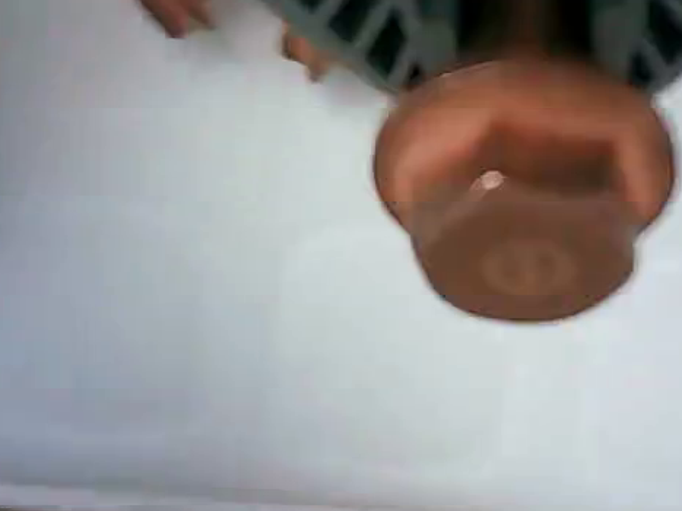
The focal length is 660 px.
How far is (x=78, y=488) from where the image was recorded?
0.29m

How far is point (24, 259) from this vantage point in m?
0.28

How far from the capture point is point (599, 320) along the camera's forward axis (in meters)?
0.30

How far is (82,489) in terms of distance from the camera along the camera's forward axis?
0.940 feet

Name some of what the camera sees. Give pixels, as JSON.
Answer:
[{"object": "gripped bolt", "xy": [523, 183]}]

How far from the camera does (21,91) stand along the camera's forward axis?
0.28m

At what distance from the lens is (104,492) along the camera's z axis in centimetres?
28.7

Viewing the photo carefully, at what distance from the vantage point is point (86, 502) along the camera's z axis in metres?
0.29
